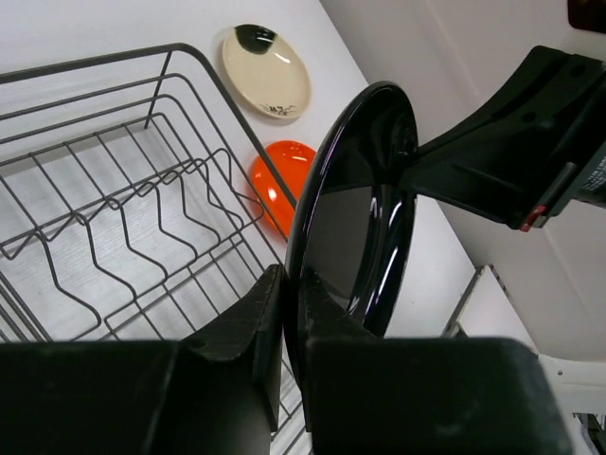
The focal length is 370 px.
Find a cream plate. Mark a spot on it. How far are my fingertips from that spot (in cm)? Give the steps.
Where the fingertips would meet: pixel (291, 273), depth ≈ 14.9 cm
Cream plate: pixel (263, 68), depth ≈ 54.8 cm
Forward = object depth - fingertip depth = 54.8 - 14.9 = 39.9 cm
Right of the fingertips ≈ -5.7 cm
Down from the fingertips ≈ -26.0 cm
Straight-line distance = sqrt(forward^2 + right^2 + down^2) = sqrt(39.9^2 + (-5.7)^2 + (-26.0)^2) = 48.0 cm
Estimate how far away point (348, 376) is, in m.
0.03
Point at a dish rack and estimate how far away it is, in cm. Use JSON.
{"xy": [131, 222], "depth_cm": 38.2}
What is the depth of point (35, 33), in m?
0.37
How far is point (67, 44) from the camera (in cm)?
38.9
